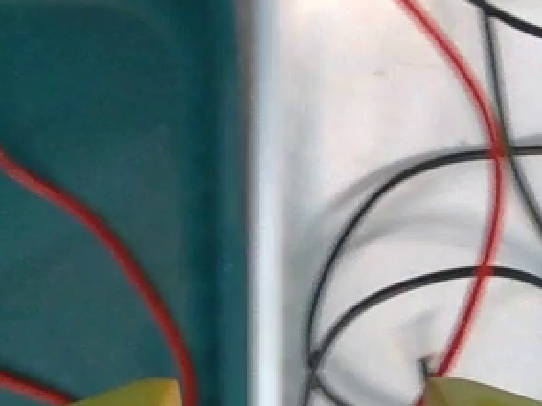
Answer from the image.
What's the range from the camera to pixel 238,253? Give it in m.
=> 0.177 meters
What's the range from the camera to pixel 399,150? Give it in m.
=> 0.241 meters
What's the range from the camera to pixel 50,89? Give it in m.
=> 0.241 meters
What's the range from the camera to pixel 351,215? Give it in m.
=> 0.239 meters
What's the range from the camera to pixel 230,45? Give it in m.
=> 0.182 meters
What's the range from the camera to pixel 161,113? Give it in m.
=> 0.240 meters
